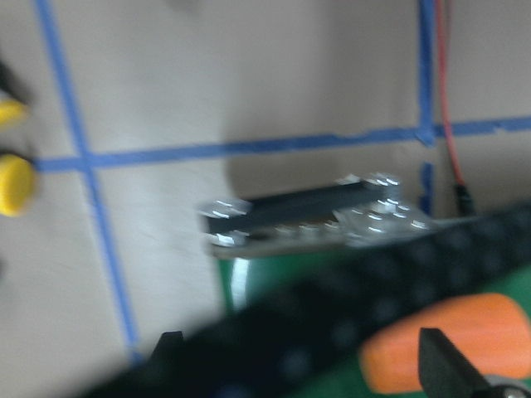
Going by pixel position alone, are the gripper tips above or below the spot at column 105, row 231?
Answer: below
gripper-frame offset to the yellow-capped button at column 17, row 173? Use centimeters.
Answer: left by 17.8 centimetres / up by 6.4 centimetres / forward by 9.9 centimetres
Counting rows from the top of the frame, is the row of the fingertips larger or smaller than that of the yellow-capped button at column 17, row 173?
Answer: larger
